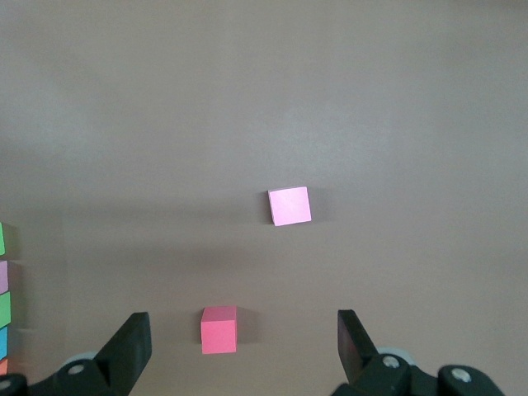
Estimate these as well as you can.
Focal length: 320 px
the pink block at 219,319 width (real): 2.4 inches.
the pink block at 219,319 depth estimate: 22.1 inches.
